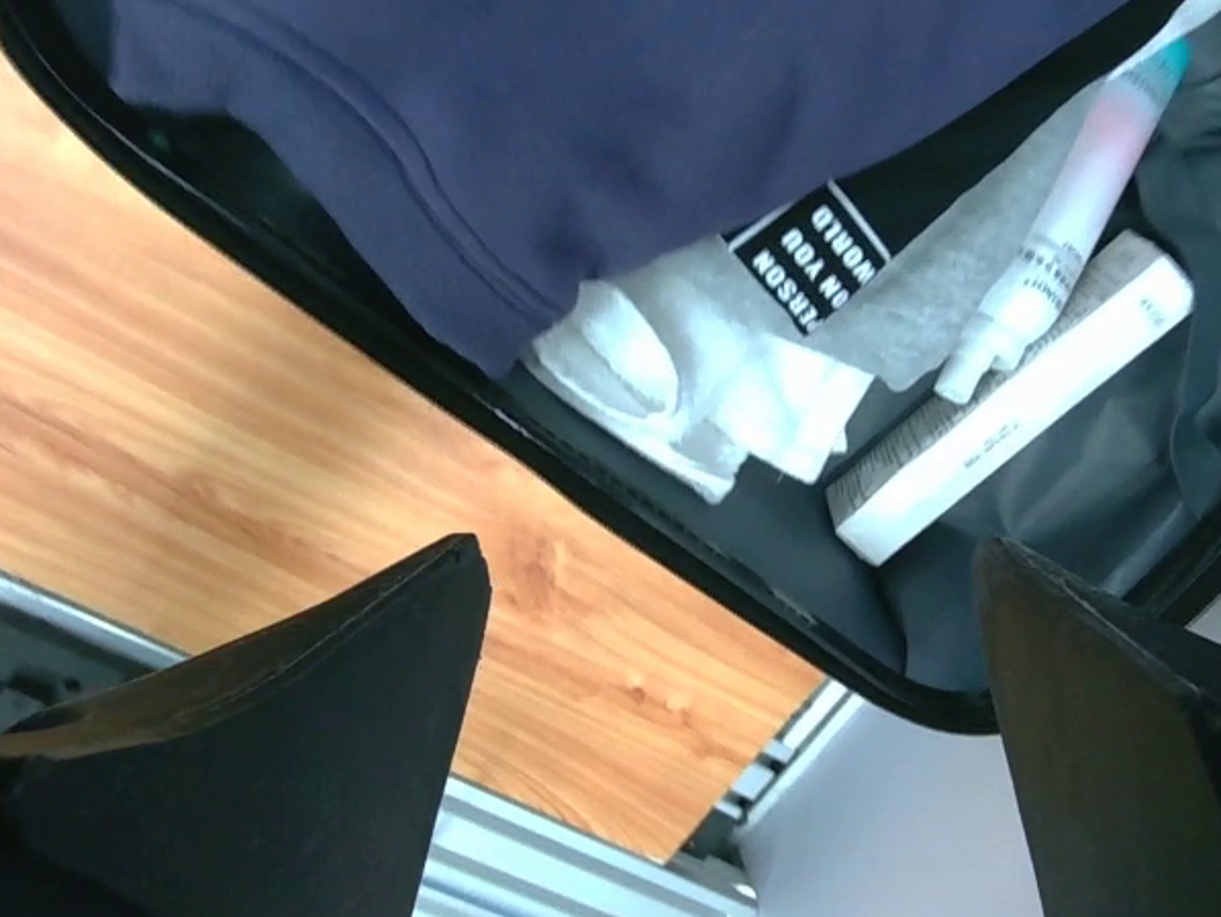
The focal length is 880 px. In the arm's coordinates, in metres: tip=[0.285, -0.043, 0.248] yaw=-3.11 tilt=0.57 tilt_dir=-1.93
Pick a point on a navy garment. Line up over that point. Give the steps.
Navy garment: pixel (591, 109)
Where the gripper would land: (613, 354)
Error right in the picture ~ -0.007 m
Error up in the picture ~ 0.073 m
Picture right, in the arm's axes = (cos(yaw), sin(yaw)) = (cos(-3.11), sin(-3.11)) = (-1.000, -0.032)
Picture up, in the arm's axes = (-sin(yaw), cos(yaw)) = (0.032, -1.000)
Move = error right * picture right + error up * picture up = -0.007 * (-1.000, -0.032) + 0.073 * (0.032, -1.000) = (0.009, -0.073) m
New position = tip + move = (0.285, -0.043) + (0.009, -0.073) = (0.294, -0.116) m
Length of the move = sqrt(0.009**2 + (-0.073)**2) = 0.074 m
Already lined up (within 0.02 m)? 0.074 >= 0.02, so no
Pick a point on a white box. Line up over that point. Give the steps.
White box: pixel (1009, 425)
Where the gripper would land: (613, 354)
Error right in the picture ~ 0.154 m
Error up in the picture ~ -0.044 m
Picture right, in the arm's axes = (cos(yaw), sin(yaw)) = (cos(-3.11), sin(-3.11)) = (-1.000, -0.032)
Picture up, in the arm's axes = (-sin(yaw), cos(yaw)) = (0.032, -1.000)
Move = error right * picture right + error up * picture up = 0.154 * (-1.000, -0.032) + (-0.044) * (0.032, -1.000) = (-0.155, 0.039) m
New position = tip + move = (0.285, -0.043) + (-0.155, 0.039) = (0.130, -0.004) m
Length of the move = sqrt((-0.155)**2 + 0.039**2) = 0.160 m
Already lined up (within 0.02 m)? 0.160 >= 0.02, so no
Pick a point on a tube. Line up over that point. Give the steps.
Tube: pixel (1081, 190)
Where the gripper would land: (613, 354)
Error right in the picture ~ 0.171 m
Error up in the picture ~ 0.045 m
Picture right, in the arm's axes = (cos(yaw), sin(yaw)) = (cos(-3.11), sin(-3.11)) = (-1.000, -0.032)
Picture up, in the arm's axes = (-sin(yaw), cos(yaw)) = (0.032, -1.000)
Move = error right * picture right + error up * picture up = 0.171 * (-1.000, -0.032) + 0.045 * (0.032, -1.000) = (-0.170, -0.050) m
New position = tip + move = (0.285, -0.043) + (-0.170, -0.050) = (0.115, -0.093) m
Length of the move = sqrt((-0.170)**2 + (-0.050)**2) = 0.177 m
Already lined up (within 0.02 m)? 0.177 >= 0.02, so no
